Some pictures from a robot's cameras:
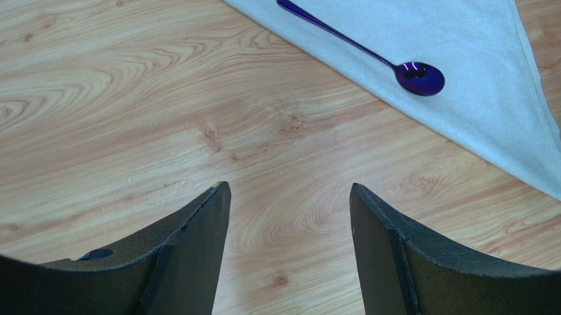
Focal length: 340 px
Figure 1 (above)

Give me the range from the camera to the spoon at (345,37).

38.4 centimetres

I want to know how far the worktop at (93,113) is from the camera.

35.3 centimetres

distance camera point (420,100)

39.2 centimetres

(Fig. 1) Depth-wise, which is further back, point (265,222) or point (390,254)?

point (265,222)

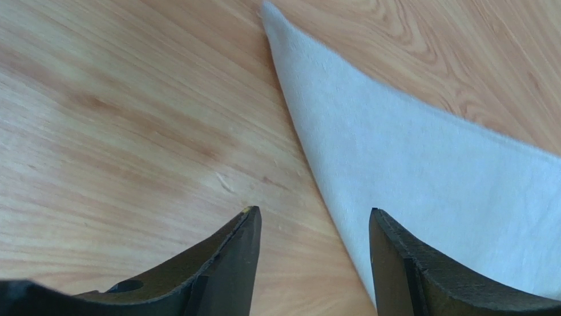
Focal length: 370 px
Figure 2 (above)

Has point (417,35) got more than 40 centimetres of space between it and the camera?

no

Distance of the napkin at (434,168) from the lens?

28.4 centimetres

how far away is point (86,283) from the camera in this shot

18.3 centimetres

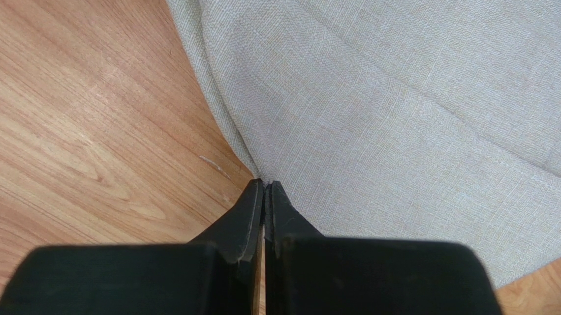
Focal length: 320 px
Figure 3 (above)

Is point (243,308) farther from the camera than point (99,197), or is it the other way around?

point (99,197)

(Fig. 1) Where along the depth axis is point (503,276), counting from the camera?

4.2 centimetres

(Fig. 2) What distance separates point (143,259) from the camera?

19.3 centimetres

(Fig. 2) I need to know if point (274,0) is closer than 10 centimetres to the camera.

no

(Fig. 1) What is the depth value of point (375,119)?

38.6 centimetres

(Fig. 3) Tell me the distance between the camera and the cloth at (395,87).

16.8 centimetres

